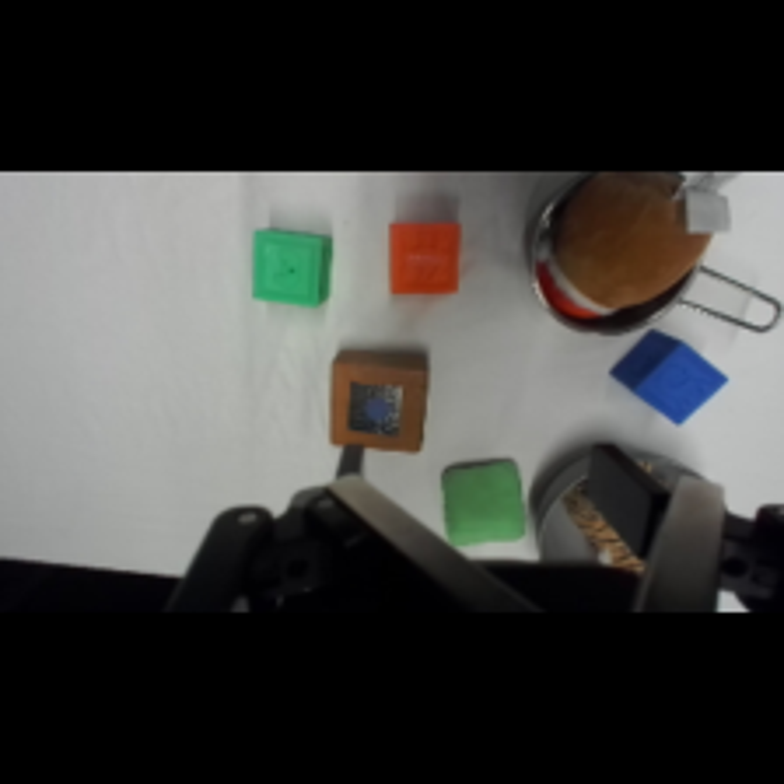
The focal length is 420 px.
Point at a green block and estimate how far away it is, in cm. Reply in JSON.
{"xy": [292, 267], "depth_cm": 35.0}
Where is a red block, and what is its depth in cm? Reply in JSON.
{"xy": [425, 257], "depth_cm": 33.7}
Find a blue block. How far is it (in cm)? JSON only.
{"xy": [670, 376], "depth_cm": 36.1}
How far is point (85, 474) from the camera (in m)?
0.482
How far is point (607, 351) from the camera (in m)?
0.407
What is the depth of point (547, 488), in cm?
45.0
